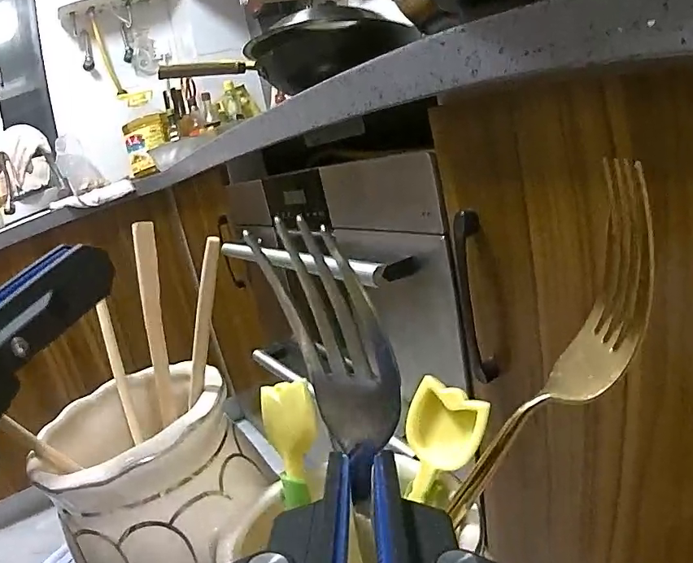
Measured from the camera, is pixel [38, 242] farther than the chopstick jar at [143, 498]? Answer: Yep
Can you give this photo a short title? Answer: Gripper among the kitchen utensils
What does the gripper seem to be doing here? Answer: It seems to be taking a fork out of a utensil holder or putting it in.
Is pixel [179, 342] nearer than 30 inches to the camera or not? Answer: Nope
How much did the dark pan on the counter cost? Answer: Can't tell from the photo
